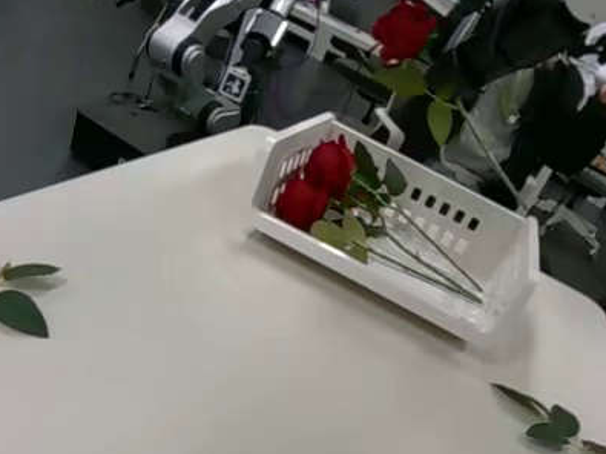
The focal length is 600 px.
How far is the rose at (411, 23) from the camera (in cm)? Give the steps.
True span ≈ 7.8 cm
Edge pixels: (381, 54), (428, 6)
Apparent span = sqrt((428 - 381)^2 + (54 - 6)^2) = 67 px
Distance from the camera = focal length * true span / apparent span = 600 * 7.8 / 67 = 69.9 cm
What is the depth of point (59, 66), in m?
3.109
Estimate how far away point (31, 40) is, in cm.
326.0
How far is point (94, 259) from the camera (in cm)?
59.1
